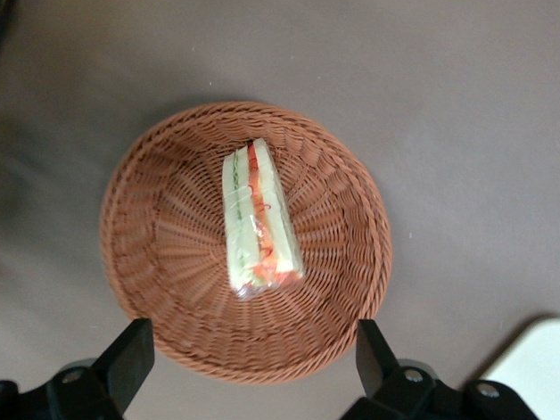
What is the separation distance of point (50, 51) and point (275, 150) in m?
0.27

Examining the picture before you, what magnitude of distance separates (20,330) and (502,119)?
2.076 feet

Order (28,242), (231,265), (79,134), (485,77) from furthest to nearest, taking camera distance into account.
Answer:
1. (28,242)
2. (79,134)
3. (485,77)
4. (231,265)

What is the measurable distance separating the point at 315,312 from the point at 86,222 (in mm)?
293

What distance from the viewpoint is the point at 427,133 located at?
1.146 feet

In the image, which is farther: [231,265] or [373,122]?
[373,122]

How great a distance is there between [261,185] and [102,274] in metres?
0.26

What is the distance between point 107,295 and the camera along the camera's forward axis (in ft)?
1.43

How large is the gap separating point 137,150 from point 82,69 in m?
0.13

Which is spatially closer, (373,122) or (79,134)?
(373,122)

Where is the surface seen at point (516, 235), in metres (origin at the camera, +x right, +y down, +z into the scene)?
(0.250, 0.027, 0.361)

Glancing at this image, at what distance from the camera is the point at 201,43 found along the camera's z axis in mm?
357

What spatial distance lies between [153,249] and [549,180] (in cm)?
42.8

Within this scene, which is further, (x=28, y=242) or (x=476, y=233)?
(x=28, y=242)

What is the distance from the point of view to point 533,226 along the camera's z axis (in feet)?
1.17

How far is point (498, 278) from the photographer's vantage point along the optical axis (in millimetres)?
373

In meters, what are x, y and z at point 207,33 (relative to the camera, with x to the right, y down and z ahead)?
(-0.074, -0.180, 0.354)

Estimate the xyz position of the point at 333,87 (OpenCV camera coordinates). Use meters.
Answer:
(0.055, -0.124, 0.351)

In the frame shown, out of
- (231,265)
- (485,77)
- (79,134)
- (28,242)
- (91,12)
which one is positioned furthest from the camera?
(28,242)

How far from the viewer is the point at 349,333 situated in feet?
1.12

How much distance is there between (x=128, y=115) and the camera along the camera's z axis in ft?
1.25

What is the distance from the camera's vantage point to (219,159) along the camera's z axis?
36.4 centimetres

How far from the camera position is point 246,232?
0.28 meters
